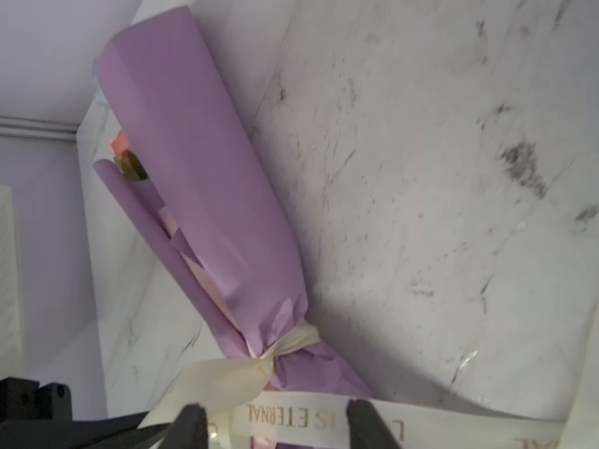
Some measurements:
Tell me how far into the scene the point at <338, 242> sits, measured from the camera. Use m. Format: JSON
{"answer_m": 0.278}
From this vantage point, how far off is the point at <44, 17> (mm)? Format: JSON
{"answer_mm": 508}
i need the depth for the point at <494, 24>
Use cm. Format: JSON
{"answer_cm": 19.7}
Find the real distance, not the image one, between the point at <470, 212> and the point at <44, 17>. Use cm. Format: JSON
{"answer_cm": 61.1}
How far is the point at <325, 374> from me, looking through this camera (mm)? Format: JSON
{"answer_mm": 238}
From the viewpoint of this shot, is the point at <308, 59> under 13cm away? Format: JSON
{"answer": false}
